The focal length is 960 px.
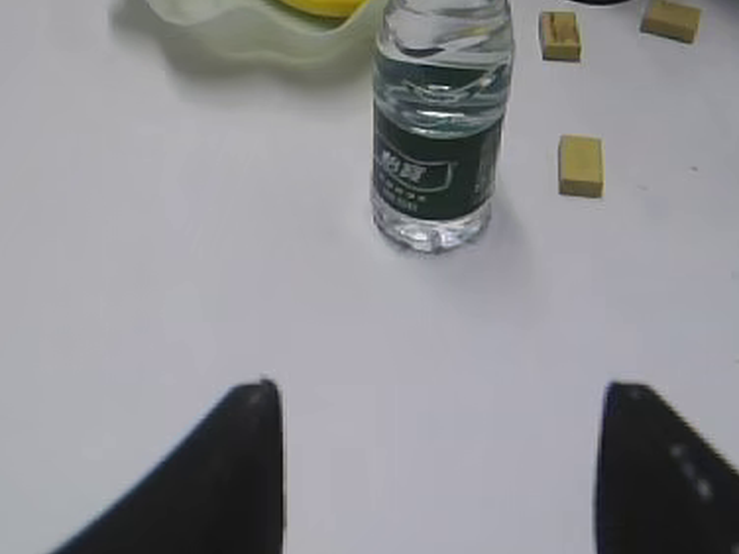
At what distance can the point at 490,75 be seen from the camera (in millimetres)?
377

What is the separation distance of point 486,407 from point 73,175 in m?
0.233

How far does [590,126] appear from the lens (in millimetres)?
512

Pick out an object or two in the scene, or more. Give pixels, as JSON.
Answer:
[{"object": "water bottle", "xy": [435, 81]}]

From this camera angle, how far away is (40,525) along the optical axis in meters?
0.372

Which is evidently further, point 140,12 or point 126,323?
point 140,12

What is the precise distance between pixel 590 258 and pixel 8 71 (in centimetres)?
32.4

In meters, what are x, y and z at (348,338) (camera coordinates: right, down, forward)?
(-0.009, 0.027, 0.424)

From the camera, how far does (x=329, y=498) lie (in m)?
0.379

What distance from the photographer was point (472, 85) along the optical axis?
1.236ft

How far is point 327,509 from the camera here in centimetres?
37.6

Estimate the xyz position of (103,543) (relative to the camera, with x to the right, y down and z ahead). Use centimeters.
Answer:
(-2.2, 2.2, 8.5)

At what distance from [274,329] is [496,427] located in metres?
0.105

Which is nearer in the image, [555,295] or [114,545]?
[114,545]

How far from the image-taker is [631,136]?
1.667 ft

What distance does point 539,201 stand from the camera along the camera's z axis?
47.7 centimetres

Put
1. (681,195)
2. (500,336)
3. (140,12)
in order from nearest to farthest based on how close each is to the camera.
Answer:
1. (500,336)
2. (681,195)
3. (140,12)

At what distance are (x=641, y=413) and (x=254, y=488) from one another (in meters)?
0.043
